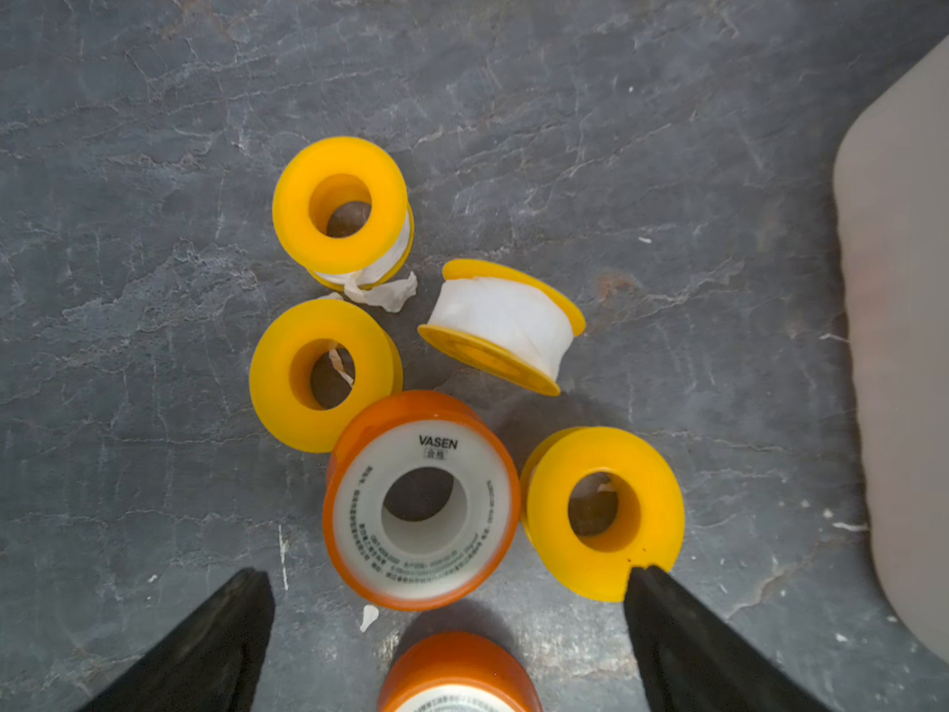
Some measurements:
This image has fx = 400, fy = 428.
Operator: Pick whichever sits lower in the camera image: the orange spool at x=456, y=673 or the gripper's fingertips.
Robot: The orange spool at x=456, y=673 is lower in the camera image.
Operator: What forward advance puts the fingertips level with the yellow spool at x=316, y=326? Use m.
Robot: Approximately 0.09 meters.
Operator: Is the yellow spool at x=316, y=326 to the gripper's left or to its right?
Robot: Going by the photo, left.
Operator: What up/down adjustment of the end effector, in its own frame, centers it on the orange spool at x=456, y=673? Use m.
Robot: Shift 0.07 meters down.
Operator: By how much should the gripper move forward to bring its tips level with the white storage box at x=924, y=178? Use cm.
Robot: About 9 centimeters.
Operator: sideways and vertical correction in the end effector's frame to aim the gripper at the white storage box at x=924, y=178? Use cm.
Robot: Shift 17 centimeters right and 8 centimeters up.
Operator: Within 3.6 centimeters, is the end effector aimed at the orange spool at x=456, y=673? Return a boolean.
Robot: false
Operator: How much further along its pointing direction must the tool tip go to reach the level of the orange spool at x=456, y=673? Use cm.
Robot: 2 centimeters.
